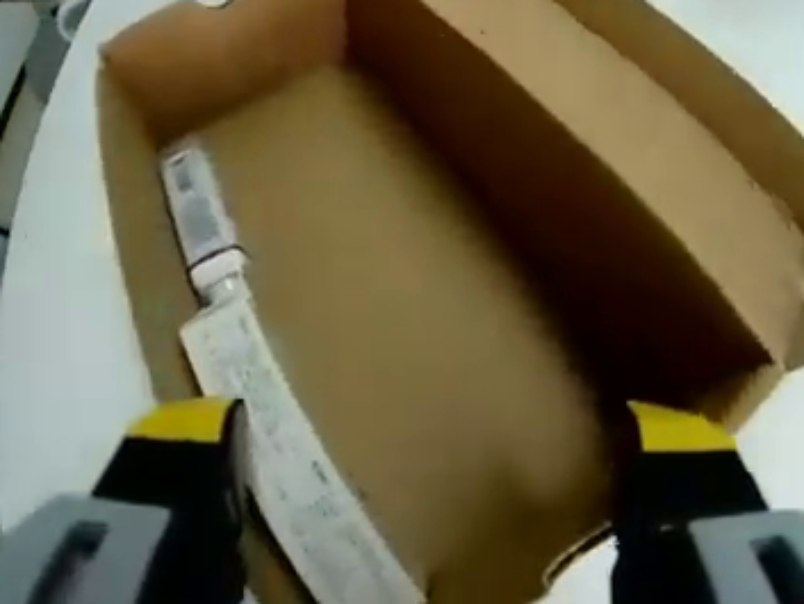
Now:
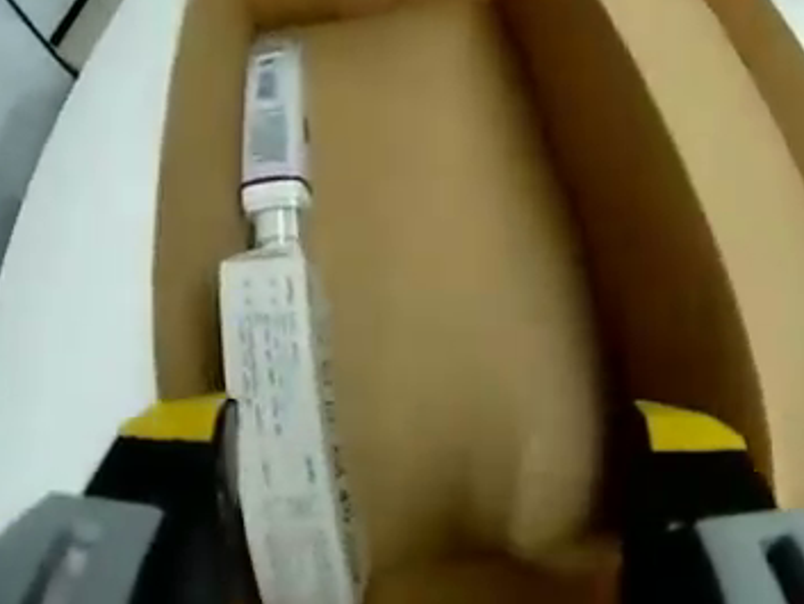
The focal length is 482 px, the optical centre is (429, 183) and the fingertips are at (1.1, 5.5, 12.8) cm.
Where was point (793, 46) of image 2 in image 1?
out of view
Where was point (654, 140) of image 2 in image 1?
[537, 121]
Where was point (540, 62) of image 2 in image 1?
[409, 88]
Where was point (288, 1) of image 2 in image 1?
[179, 105]
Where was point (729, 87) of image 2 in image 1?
[588, 55]
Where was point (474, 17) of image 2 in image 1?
[341, 70]
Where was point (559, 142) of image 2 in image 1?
[447, 147]
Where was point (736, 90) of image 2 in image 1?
[595, 54]
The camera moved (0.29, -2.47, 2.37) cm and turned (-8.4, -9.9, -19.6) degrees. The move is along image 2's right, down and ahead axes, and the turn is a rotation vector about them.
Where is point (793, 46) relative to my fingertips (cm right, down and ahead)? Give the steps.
Match in image 1: out of view, so can't triangulate
Depth by eye: about 20.7 cm
Right of the camera: about 20.7 cm
Down from the camera: about -7.8 cm
From the fingertips = (right, down, depth) - fingertips = (20.7, -7.8, 20.7) - (1.1, 5.5, 12.8) = (19.6, -13.3, 7.9) cm
Would the fingertips close on that exact spot? no
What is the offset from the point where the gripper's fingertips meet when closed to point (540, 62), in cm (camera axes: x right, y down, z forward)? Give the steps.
Match in image 1: (409, 88)
Lens distortion: small
With the camera's turn undone = (409, 88) rotated by (8.4, 9.9, 19.6) degrees = (540, 25)
Parallax in y = 25 - 62 = -37 px
Pixels from centre = 25 - 183 = -158 px
Depth = (focal length * move down - pixels from centre * move ahead) / parallax = (482 * (-2.47) - (-158) * 2.37) / (-37) = (-1190.54 - (-374.46)) / (-37) = -816.08 / (-37) = 22.1 cm
Right of the camera: about 5.3 cm
Down from the camera: about -5.8 cm
From the fingertips = (right, down, depth) - fingertips = (5.3, -5.8, 22.1) - (1.1, 5.5, 12.8) = (4.2, -11.3, 9.3) cm
Would the fingertips close on that exact spot? no
